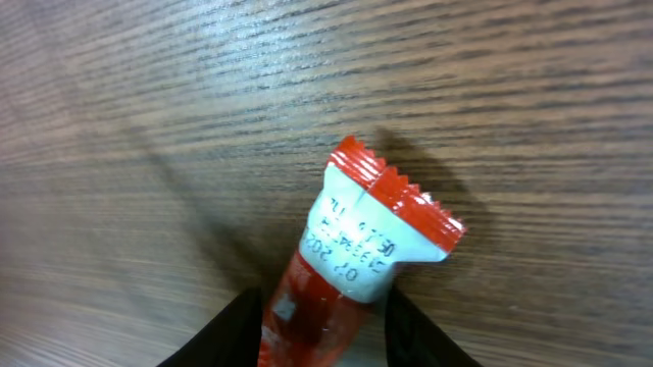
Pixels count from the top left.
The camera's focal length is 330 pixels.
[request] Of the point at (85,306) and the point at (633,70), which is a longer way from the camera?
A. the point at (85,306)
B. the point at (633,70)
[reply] A. the point at (85,306)
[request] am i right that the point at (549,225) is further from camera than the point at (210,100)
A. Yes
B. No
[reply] B. No
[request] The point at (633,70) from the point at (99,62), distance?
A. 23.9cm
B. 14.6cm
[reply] B. 14.6cm
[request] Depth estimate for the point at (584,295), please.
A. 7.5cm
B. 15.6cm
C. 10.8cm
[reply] A. 7.5cm
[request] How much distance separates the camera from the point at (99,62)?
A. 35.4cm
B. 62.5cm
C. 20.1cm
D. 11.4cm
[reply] D. 11.4cm
